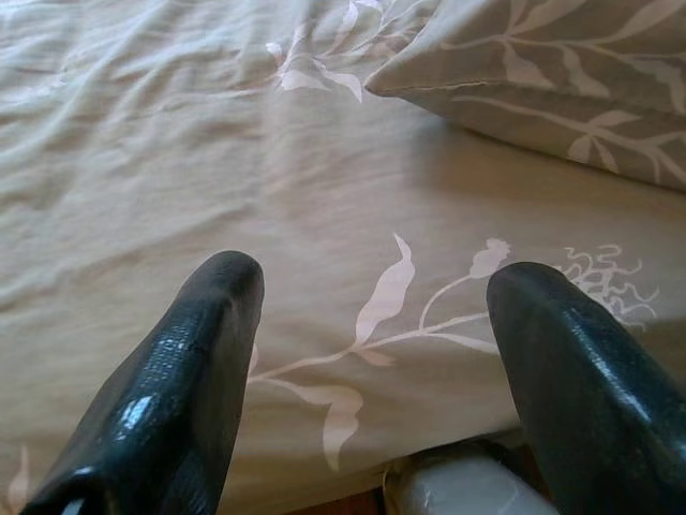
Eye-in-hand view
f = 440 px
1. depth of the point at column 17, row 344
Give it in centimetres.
about 26.0 centimetres
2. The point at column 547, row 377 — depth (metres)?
about 0.079 metres
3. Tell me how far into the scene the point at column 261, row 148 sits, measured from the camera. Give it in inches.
about 12.0 inches
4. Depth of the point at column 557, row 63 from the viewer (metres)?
about 0.233 metres
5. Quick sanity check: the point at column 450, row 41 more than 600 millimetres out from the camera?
no
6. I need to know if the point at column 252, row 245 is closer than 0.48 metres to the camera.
yes
